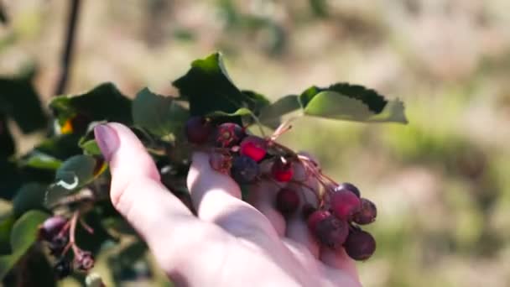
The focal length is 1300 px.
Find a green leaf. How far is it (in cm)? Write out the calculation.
Location: (351, 104)
Edges: (299, 97), (403, 111)
Size in pixels = sqrt((403 - 299)^2 + (111 - 97)^2) = 105 px
Actual size: about 3.5 cm
Distance from the camera = focal length * actual size / size in pixels = 1300 * 3.5 / 105 = 43.3 cm
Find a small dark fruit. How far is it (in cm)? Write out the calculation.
Location: (331, 232)
Edges: (316, 225), (346, 237)
Size in pixels = sqrt((346 - 316)^2 + (237 - 225)^2) = 32 px
Actual size: about 1.1 cm
Distance from the camera = focal length * actual size / size in pixels = 1300 * 1.1 / 32 = 44.7 cm
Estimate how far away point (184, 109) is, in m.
0.456
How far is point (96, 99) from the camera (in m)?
0.464
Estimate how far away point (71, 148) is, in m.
0.487
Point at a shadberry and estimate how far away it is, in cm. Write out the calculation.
Location: (360, 244)
Edges: (351, 229), (368, 258)
Size in pixels = sqrt((368 - 351)^2 + (258 - 229)^2) = 34 px
Actual size: about 1.1 cm
Distance from the camera = focal length * actual size / size in pixels = 1300 * 1.1 / 34 = 42.1 cm
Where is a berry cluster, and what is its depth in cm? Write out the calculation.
Location: (281, 170)
Edges: (190, 118), (375, 242)
Size in pixels = sqrt((375 - 190)^2 + (242 - 118)^2) = 223 px
Actual size: about 7.5 cm
Distance from the camera = focal length * actual size / size in pixels = 1300 * 7.5 / 223 = 43.7 cm
